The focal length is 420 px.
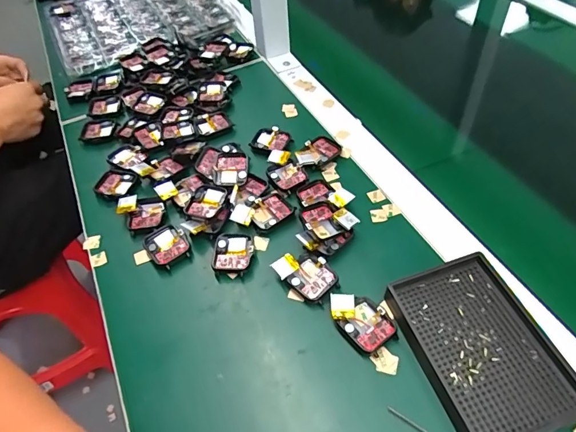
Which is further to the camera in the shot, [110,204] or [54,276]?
[54,276]

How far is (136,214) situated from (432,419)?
1.085 ft

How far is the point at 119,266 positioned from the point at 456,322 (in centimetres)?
31.4

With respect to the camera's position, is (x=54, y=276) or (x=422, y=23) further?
(x=422, y=23)

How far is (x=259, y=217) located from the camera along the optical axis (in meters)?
0.435

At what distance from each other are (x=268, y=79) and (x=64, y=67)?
0.320m

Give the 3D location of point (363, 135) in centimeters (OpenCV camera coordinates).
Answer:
(9.1, -9.7, 51.1)

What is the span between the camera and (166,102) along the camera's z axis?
1.851 ft

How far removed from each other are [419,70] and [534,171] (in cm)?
91.8

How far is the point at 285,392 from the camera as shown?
1.084ft

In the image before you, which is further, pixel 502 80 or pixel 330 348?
pixel 502 80

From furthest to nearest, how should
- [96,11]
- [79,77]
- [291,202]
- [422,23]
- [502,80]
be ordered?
[422,23], [502,80], [96,11], [79,77], [291,202]

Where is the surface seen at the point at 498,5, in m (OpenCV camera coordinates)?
(0.376, -0.376, 0.756)

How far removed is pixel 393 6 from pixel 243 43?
3.609 feet

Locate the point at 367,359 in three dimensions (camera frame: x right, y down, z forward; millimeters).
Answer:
(64, 114, 337)

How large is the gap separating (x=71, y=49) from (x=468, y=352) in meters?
0.699

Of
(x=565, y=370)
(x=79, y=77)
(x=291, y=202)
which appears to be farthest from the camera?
(x=79, y=77)

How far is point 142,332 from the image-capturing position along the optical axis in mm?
372

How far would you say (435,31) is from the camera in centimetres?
156.0

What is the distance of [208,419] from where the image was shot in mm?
319

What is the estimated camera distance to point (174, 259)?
406mm

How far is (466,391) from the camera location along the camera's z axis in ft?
0.999

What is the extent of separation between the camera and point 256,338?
1.166 feet
